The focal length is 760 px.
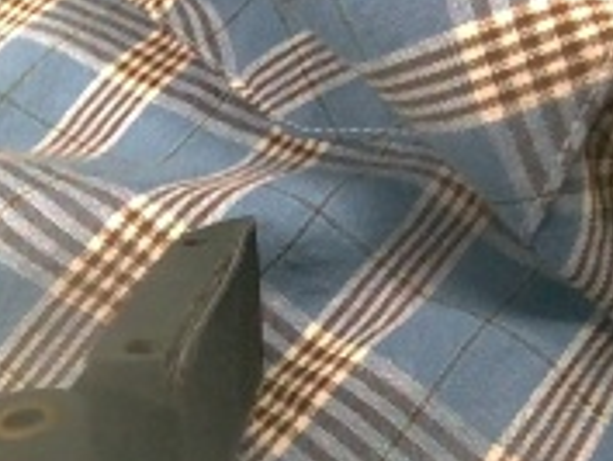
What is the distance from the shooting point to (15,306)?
100 mm

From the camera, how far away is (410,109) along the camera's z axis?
88mm

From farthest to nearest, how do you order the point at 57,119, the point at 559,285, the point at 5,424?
1. the point at 57,119
2. the point at 559,285
3. the point at 5,424

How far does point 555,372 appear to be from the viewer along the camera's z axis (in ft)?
0.297

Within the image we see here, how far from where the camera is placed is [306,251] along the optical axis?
10.5cm

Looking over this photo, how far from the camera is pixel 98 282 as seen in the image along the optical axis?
0.101 metres

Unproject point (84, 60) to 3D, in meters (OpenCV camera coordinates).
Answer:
(-0.040, -0.031, 0.142)

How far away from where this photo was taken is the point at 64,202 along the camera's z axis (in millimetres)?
107

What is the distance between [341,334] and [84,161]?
54mm

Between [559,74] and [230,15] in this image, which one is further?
[230,15]

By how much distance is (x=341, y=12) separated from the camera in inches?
3.88

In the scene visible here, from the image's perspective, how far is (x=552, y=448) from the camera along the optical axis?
0.087 metres

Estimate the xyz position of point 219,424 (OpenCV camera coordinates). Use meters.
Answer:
(-0.009, 0.020, 0.081)

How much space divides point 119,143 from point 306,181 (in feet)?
0.119

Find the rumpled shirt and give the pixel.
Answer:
[351,74]

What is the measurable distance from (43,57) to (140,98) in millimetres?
24

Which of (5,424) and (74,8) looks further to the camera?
(74,8)

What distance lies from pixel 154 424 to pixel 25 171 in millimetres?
56
